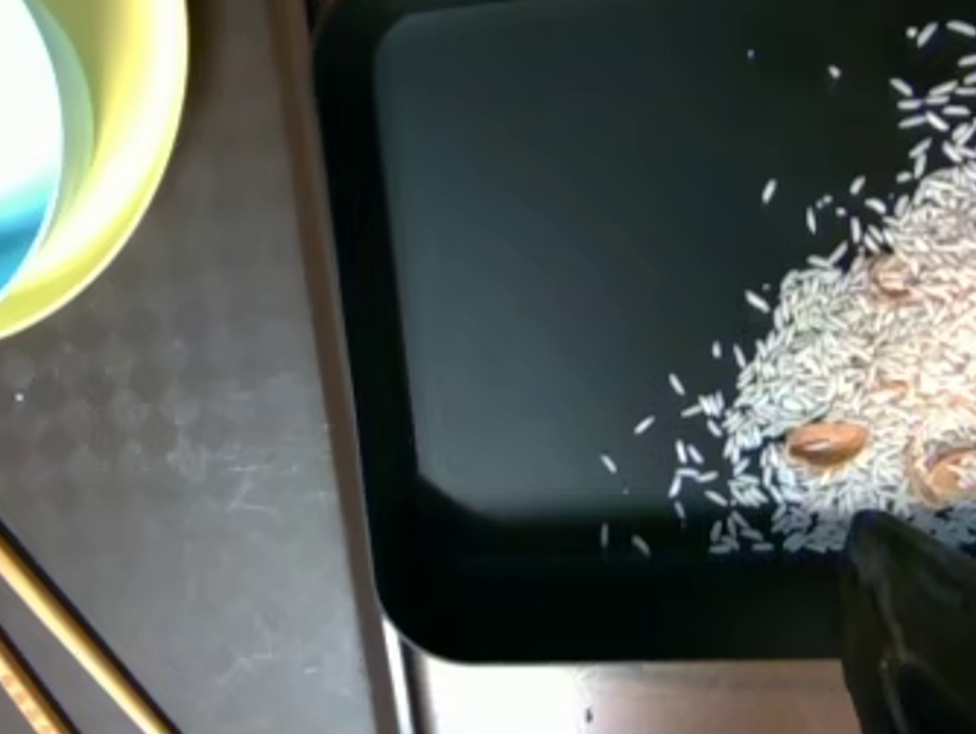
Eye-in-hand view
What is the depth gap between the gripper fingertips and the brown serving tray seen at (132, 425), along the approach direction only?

17.9 cm.

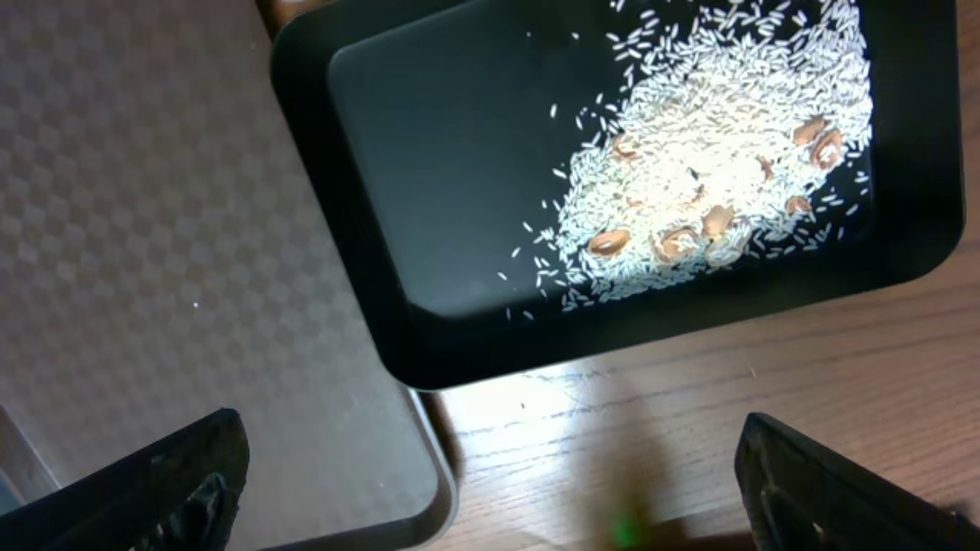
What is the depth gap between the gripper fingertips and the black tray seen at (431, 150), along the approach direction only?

19.0 cm.

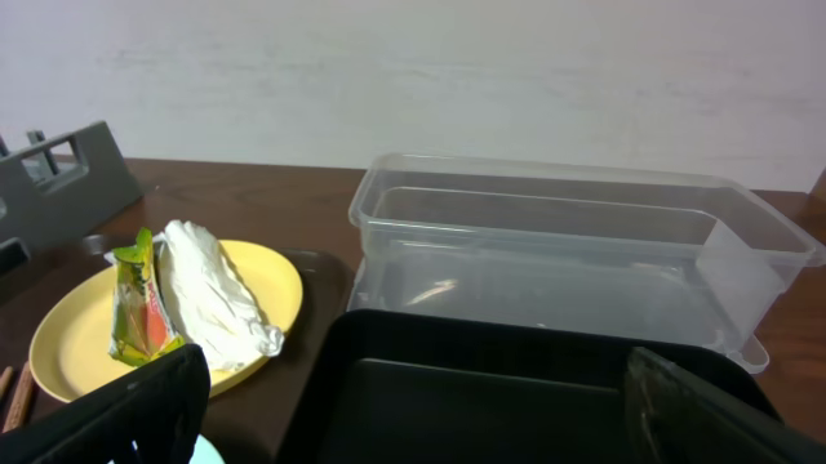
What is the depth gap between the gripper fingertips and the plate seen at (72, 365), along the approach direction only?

15.2 cm.

